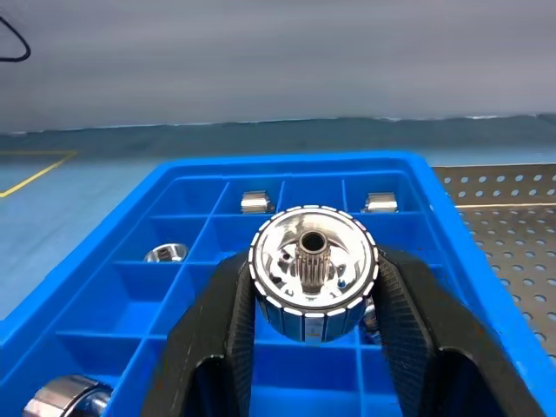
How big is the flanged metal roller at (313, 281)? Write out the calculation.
Actual size ≈ 3.8 cm
Edges: (313, 205), (313, 341)
Apparent size = 341 − 205 = 136 px
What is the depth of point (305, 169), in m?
0.276
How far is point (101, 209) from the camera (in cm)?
38.6
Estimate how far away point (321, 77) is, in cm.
51.4
